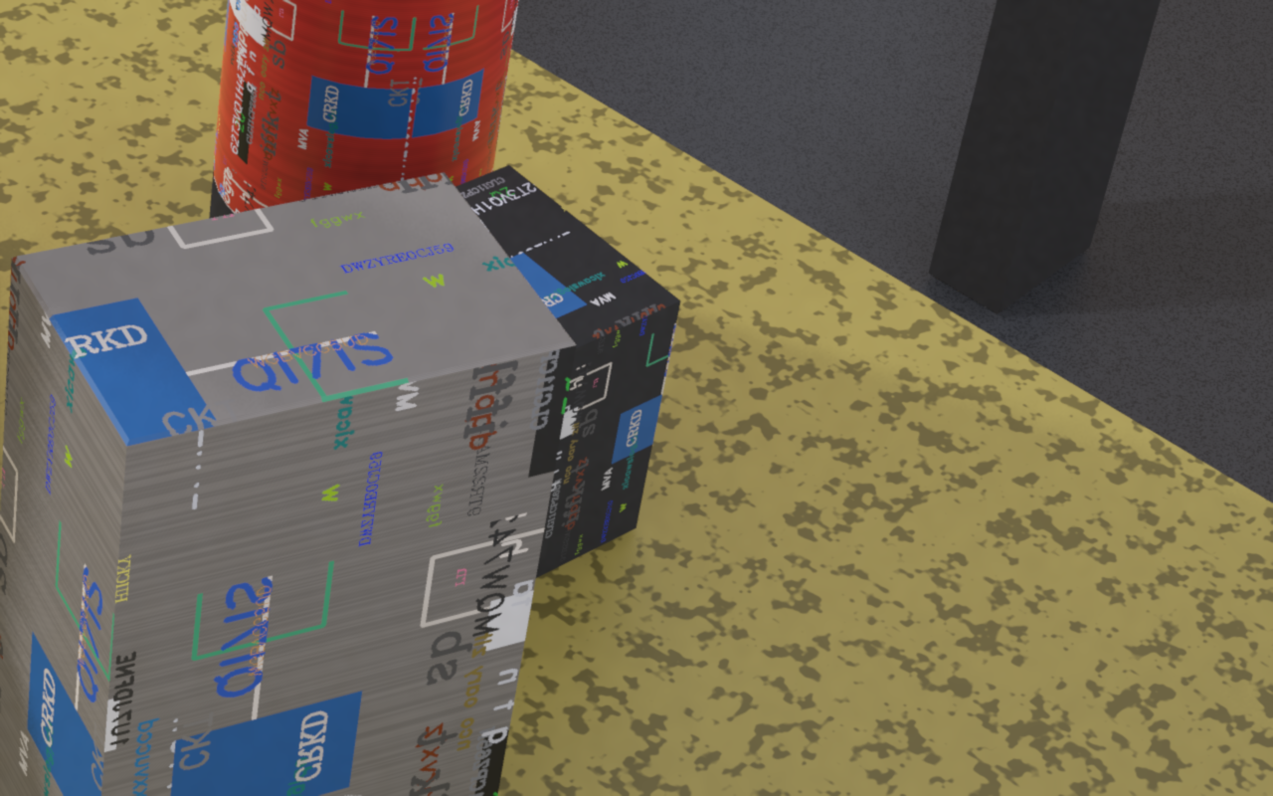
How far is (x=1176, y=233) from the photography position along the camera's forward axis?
8.858 ft

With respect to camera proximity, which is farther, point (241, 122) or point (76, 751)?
point (241, 122)

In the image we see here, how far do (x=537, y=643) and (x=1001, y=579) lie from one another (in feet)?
0.432

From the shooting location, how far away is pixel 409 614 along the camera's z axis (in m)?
0.741

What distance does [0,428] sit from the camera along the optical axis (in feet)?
3.067

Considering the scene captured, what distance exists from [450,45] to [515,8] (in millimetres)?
29

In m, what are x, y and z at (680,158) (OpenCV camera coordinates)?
(0.013, -0.073, 1.075)

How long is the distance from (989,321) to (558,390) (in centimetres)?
188.0

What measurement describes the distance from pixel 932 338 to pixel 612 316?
0.557 ft

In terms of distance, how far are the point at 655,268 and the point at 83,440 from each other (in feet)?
1.180

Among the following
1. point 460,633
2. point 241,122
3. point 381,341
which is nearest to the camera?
point 381,341

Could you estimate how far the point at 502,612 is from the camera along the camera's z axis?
0.756 meters

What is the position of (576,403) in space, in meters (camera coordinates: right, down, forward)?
(-0.015, 0.001, 0.885)

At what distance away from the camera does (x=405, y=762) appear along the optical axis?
772 mm

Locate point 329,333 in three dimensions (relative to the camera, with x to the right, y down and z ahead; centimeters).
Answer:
(-6.1, -1.3, 70.4)

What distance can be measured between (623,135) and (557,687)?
243 millimetres

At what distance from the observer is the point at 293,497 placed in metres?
0.701

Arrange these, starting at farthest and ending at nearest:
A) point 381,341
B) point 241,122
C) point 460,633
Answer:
point 241,122, point 460,633, point 381,341

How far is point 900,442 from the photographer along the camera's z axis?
98.5 cm

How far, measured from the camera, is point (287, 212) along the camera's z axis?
0.732 metres

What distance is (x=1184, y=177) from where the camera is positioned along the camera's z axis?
276.0 cm

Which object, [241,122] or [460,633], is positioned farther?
[241,122]
